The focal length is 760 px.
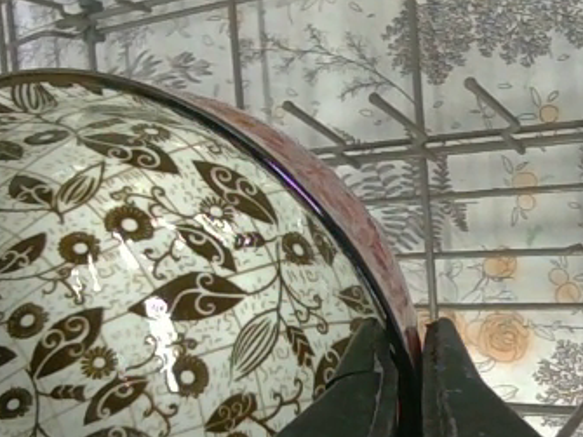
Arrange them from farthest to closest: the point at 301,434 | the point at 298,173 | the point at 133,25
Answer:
1. the point at 133,25
2. the point at 298,173
3. the point at 301,434

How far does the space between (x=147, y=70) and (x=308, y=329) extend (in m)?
0.372

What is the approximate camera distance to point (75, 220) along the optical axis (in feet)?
0.596

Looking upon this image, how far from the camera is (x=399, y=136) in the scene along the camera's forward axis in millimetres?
414

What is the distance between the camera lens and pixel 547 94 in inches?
14.43

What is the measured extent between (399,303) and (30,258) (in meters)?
0.095

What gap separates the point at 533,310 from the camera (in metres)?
0.374

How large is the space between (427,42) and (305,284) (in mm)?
263

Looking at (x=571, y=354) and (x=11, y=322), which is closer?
(x=11, y=322)

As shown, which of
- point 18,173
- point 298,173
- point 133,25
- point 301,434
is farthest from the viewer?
point 133,25

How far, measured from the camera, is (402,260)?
416mm

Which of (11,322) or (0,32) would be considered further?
(0,32)

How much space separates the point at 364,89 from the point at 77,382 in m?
0.276

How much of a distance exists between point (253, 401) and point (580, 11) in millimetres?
270

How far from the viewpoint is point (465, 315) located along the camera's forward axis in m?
0.397

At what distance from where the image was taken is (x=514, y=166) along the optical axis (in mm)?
377

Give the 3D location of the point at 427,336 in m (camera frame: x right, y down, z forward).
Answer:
(0.024, 0.021, 0.130)

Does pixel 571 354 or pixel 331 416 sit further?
pixel 571 354

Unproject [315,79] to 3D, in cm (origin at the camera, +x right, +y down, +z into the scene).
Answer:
(1.6, -8.0, 44.3)

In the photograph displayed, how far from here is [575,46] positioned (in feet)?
1.173

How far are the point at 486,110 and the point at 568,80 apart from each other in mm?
45

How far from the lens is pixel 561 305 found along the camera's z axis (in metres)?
0.364

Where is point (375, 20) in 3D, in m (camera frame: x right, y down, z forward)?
(0.048, -0.110, 0.419)
